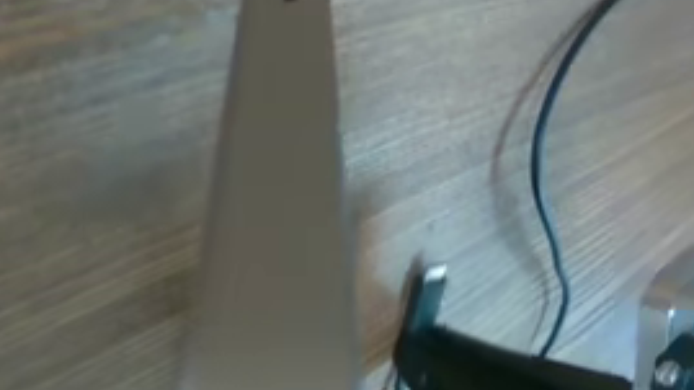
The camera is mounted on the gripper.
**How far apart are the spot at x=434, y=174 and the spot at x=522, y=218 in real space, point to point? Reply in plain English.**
About 8.8 cm.

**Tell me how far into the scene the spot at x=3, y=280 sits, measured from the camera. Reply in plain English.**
That's 16.3 cm.

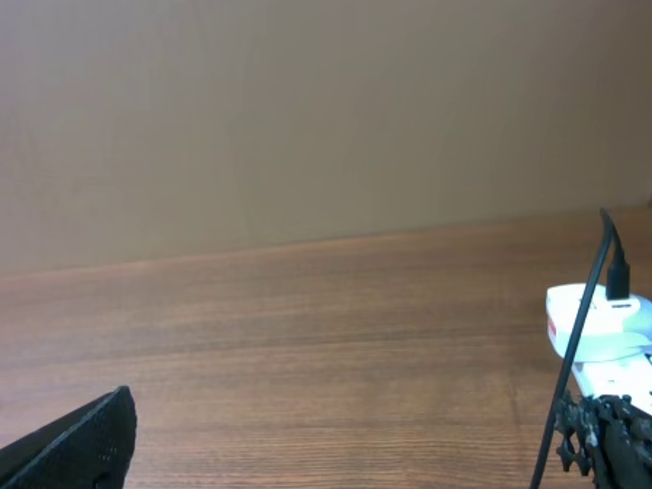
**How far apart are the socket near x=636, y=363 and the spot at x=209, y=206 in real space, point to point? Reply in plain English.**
About 52.7 cm.

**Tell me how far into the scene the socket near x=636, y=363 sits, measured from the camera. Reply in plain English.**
That's 29.6 cm.

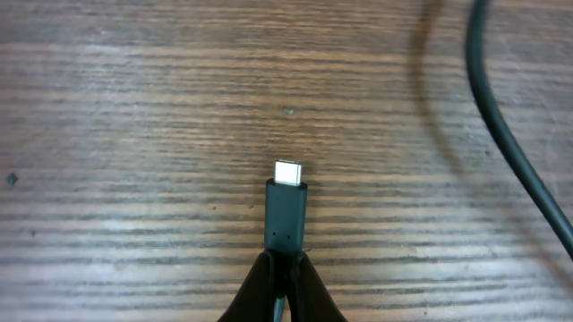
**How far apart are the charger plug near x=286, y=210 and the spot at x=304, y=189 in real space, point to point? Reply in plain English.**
About 0.9 cm.

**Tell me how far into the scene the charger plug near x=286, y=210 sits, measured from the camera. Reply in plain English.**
That's 9.1 cm.

